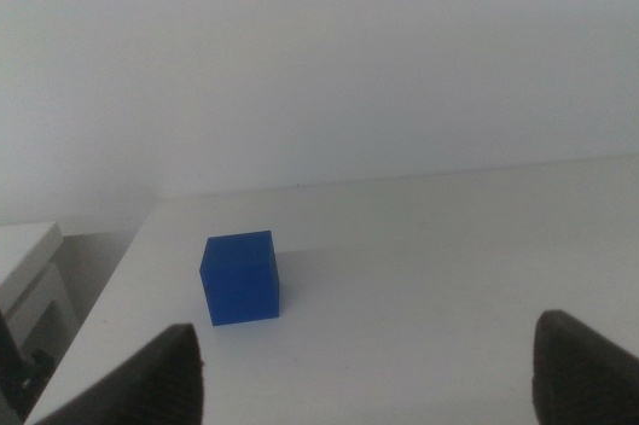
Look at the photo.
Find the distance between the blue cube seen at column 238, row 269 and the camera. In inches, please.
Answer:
15.6
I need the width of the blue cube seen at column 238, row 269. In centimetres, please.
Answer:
5.3
